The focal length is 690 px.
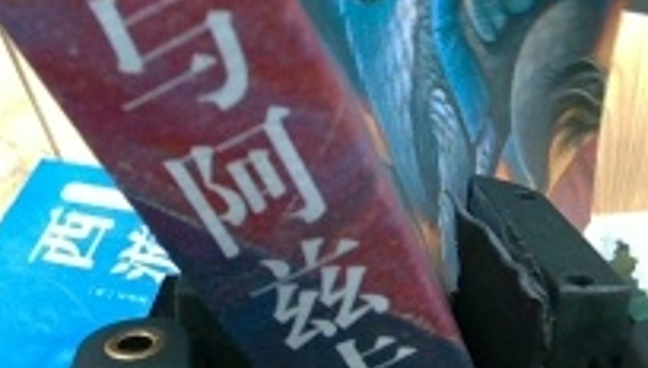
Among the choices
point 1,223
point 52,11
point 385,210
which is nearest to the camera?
point 52,11

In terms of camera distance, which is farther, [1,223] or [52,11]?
[1,223]

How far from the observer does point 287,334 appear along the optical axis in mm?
69

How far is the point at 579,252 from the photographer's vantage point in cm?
8.4

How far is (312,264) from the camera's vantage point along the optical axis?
2.90 inches

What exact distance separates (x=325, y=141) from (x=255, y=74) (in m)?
0.010

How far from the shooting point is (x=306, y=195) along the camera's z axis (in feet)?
0.228

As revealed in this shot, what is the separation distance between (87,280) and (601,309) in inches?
7.59

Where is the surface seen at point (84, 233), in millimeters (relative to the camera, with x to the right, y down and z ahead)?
(-87, 18, 248)

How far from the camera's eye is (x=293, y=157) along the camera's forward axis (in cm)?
6.8

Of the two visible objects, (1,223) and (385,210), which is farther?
(1,223)

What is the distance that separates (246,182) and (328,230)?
0.011 m

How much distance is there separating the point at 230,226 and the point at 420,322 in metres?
0.025

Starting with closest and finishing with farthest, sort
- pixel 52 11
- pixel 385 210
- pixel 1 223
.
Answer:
1. pixel 52 11
2. pixel 385 210
3. pixel 1 223

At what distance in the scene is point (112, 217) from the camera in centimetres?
25.3

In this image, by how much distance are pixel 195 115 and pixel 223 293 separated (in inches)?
0.69

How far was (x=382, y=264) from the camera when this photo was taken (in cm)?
7.5

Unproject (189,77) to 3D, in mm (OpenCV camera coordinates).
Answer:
(-11, -8, 55)

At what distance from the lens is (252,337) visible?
6.8 centimetres

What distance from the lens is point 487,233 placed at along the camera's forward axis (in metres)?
0.091

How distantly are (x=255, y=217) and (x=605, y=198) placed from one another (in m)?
0.256

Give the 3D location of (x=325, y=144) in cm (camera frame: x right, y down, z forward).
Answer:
(0.0, -0.4, 6.8)
